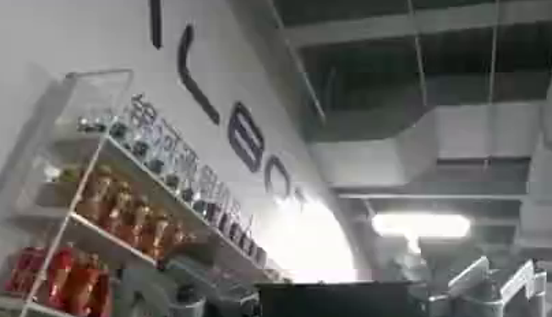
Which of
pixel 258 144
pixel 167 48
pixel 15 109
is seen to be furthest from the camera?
pixel 258 144

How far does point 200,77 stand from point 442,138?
82.90 inches

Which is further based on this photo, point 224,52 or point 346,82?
point 346,82

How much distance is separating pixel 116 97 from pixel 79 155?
10.62 inches

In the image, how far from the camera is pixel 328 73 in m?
3.668

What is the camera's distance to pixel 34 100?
135.8cm

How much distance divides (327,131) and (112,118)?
2.062m

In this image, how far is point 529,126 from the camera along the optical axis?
3.040m

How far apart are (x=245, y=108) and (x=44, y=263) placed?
5.159ft

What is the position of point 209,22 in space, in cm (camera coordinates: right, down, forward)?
(-34.7, -71.4, 229.3)

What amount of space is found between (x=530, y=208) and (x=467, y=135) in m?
0.804

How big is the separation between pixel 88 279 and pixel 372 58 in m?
2.665

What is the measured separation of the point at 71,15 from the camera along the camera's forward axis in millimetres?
1486

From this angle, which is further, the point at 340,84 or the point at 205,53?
the point at 340,84

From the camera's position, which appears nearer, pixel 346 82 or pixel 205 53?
pixel 205 53

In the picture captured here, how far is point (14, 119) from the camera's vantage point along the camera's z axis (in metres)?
1.297

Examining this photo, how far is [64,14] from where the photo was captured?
146.3 centimetres

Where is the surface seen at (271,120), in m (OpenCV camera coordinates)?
(-0.029, -0.250, 2.921)

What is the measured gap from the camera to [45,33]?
139.5cm

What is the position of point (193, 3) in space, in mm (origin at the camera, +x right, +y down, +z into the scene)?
(-410, -770, 2159)

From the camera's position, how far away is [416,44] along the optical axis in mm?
3086

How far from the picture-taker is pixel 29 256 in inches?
48.87

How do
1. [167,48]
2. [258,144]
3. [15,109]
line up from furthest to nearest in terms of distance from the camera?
[258,144]
[167,48]
[15,109]
